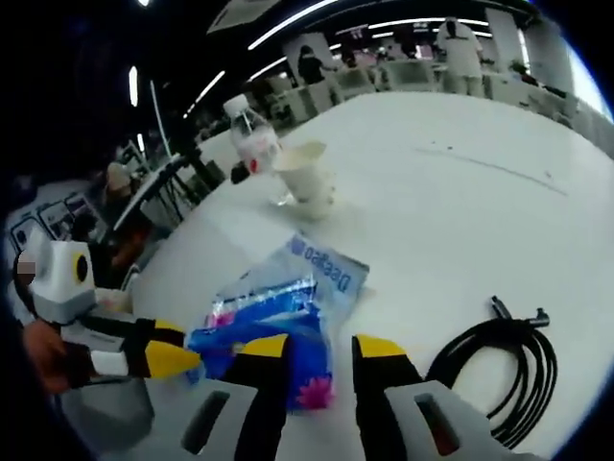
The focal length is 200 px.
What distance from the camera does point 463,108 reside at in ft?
1.242

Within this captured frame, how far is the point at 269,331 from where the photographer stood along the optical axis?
0.140 m

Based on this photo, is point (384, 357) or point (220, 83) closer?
point (384, 357)

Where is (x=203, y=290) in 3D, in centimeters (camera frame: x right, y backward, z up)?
(-15.5, -24.5, -6.8)

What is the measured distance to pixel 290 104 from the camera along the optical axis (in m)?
3.093

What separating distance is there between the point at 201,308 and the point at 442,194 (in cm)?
33.4

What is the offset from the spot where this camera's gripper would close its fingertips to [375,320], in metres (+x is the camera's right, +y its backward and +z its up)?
(0.036, -0.021, -0.008)

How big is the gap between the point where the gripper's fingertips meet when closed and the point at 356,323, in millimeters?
35

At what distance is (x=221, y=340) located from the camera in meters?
0.144

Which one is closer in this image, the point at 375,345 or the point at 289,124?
the point at 375,345

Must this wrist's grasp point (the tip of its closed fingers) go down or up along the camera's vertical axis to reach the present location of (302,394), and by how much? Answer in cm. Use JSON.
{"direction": "down", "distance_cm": 4.4}

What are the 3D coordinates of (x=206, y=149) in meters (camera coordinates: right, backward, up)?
(-0.971, -1.486, 0.813)

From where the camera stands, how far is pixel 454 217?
0.597ft

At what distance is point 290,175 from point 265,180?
230mm

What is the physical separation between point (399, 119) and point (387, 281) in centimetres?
44.1

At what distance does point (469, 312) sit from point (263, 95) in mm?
4829

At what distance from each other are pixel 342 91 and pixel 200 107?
335.6 cm

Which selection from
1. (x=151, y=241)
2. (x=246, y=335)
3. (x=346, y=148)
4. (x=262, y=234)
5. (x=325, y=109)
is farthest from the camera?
(x=325, y=109)

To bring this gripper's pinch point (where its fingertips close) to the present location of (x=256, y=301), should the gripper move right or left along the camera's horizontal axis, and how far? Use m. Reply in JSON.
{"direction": "left", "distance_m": 0.067}

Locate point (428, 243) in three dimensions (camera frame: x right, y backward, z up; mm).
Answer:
(108, -176, -2)

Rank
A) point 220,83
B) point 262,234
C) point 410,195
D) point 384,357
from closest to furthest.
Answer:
point 384,357, point 410,195, point 262,234, point 220,83

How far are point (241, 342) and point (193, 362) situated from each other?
0.151ft

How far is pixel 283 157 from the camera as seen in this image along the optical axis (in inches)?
9.20

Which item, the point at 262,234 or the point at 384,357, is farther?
the point at 262,234

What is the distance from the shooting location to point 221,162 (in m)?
1.584

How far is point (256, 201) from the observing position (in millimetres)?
351

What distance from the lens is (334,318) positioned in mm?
158
